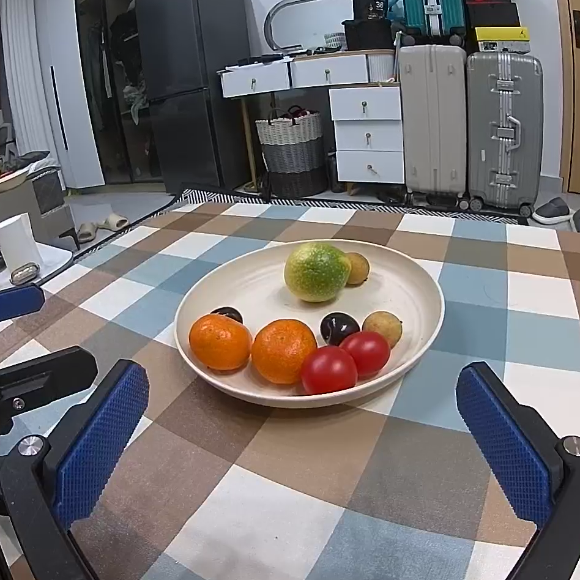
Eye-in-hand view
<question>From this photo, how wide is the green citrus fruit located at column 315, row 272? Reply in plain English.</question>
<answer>The width across the green citrus fruit located at column 315, row 272 works out to 4.8 centimetres.</answer>
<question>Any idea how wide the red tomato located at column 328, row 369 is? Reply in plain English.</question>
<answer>The width of the red tomato located at column 328, row 369 is 3.1 centimetres.</answer>
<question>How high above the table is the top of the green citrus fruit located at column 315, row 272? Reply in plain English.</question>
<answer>Measured up from the table, the highest point of the green citrus fruit located at column 315, row 272 is at 5.2 centimetres.</answer>
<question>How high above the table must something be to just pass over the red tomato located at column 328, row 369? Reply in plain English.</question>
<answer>The top of the red tomato located at column 328, row 369 is 3.7 centimetres above the table.</answer>
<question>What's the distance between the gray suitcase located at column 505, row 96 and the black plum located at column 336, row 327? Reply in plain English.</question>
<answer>Straight-line distance, the gray suitcase located at column 505, row 96 to the black plum located at column 336, row 327: 153.9 centimetres.</answer>
